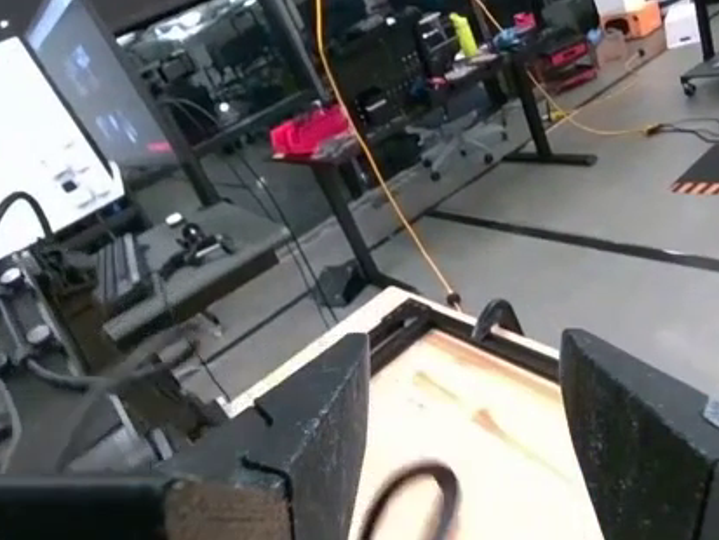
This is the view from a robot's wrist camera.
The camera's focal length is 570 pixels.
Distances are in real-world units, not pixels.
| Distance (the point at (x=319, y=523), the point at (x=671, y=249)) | 2.49 meters |
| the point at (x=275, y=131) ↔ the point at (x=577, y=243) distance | 1.62 meters |
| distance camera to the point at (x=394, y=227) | 3.62 meters |
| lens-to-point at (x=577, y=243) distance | 2.55 meters |
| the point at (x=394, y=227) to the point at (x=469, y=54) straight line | 1.14 meters |
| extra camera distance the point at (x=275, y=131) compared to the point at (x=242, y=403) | 2.09 meters |
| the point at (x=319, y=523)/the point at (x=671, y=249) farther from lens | the point at (x=671, y=249) |
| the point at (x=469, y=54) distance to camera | 3.04 meters |
